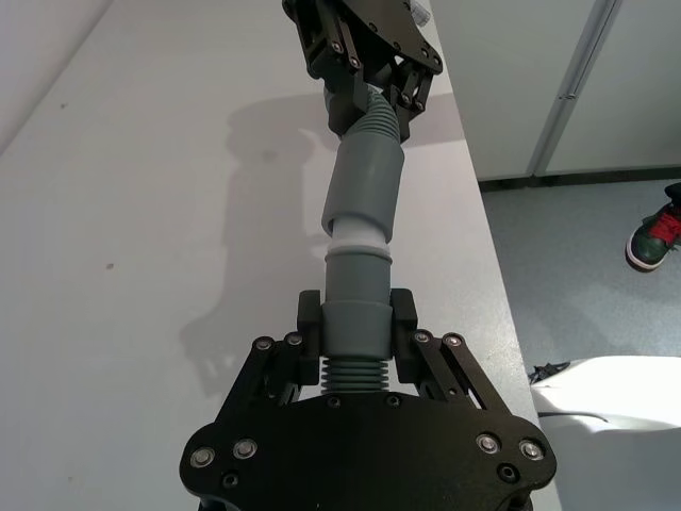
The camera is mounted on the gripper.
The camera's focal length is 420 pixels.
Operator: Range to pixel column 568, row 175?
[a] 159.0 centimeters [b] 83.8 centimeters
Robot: a
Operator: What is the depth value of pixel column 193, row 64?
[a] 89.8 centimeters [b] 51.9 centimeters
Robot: b
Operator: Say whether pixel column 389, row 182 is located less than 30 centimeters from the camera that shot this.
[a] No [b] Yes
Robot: b
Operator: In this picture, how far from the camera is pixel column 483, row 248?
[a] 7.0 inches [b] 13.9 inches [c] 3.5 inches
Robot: b
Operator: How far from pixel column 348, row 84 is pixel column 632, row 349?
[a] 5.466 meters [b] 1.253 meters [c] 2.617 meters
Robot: b
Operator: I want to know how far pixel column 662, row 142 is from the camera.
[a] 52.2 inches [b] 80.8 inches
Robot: a
